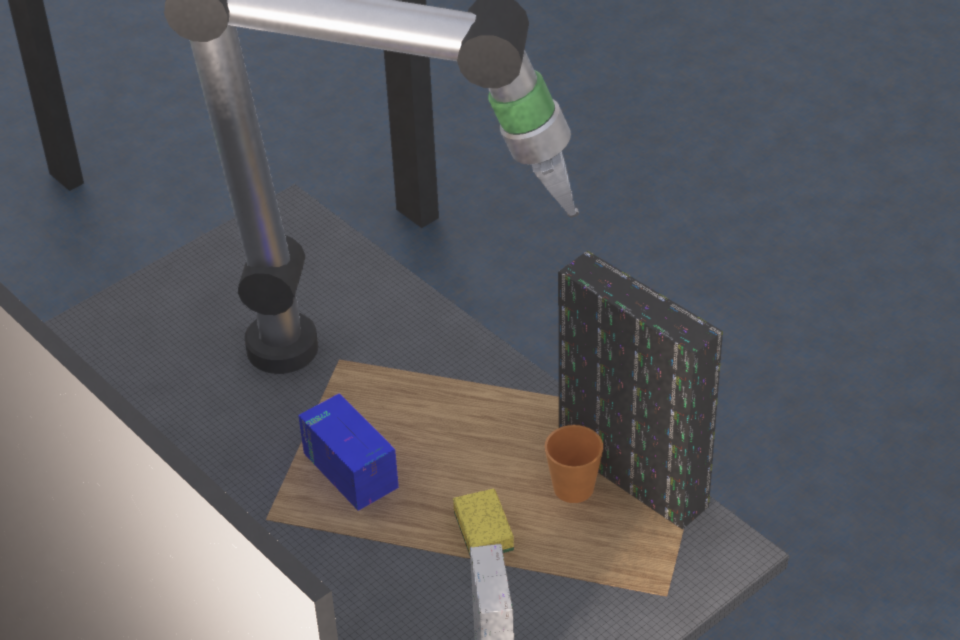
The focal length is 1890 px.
farther of the box at (639, 385) and pixel (850, 41)	pixel (850, 41)
camera-to-cup at (573, 461) distance (metres)	2.47
pixel (673, 282) depth (metres)	4.00
the sponge at (483, 520) distance from viewpoint (metres)	2.40
camera depth of pixel (343, 441) (metres)	2.44
pixel (265, 58) observed depth (metres)	4.65
closer to camera (pixel (223, 292) vs pixel (607, 276))	pixel (607, 276)
measured depth of pixel (305, 355) (metres)	2.64
